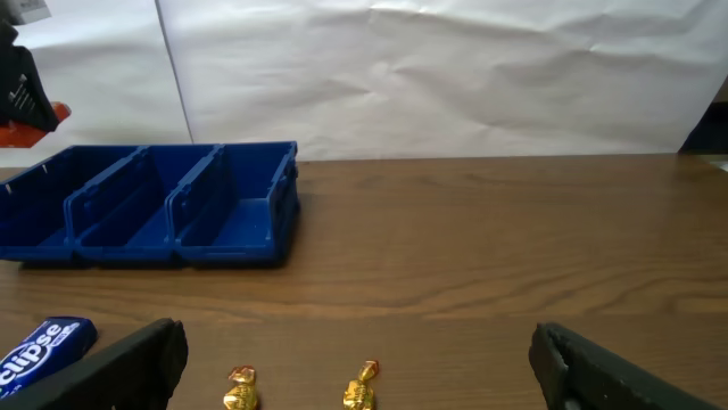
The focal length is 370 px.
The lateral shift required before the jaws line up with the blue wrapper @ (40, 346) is 24 cm left.
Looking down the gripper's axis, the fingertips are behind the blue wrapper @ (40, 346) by 12 cm.
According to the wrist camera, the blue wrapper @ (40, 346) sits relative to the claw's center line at 15 cm down.
